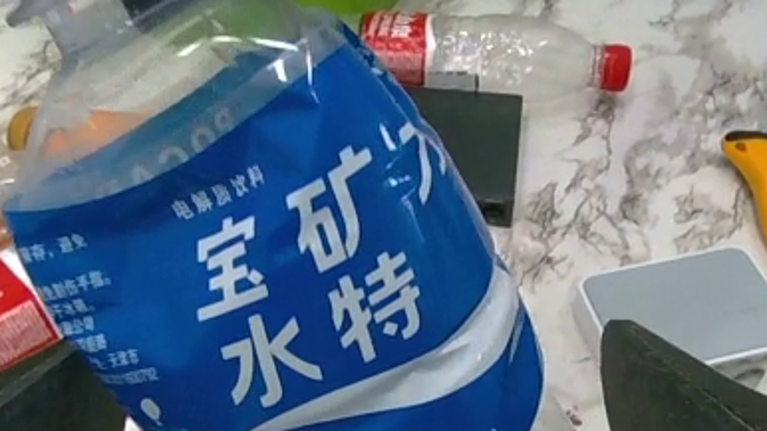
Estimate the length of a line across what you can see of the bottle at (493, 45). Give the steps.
True span ≈ 5.3 cm
Opposite edges: (489, 91), (496, 15)
Span in pixels = sqrt((496 - 489)^2 + (91 - 15)^2) = 76 px
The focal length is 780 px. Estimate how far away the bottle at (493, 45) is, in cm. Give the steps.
Depth = focal length * true span / span in pixels = 780 * 5.3 / 76 = 54.4 cm
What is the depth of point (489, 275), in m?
0.11
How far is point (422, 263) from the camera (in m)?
0.10
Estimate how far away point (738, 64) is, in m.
0.59
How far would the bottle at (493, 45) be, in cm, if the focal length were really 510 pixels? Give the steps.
Depth = focal length * true span / span in pixels = 510 * 5.3 / 76 = 35.6 cm
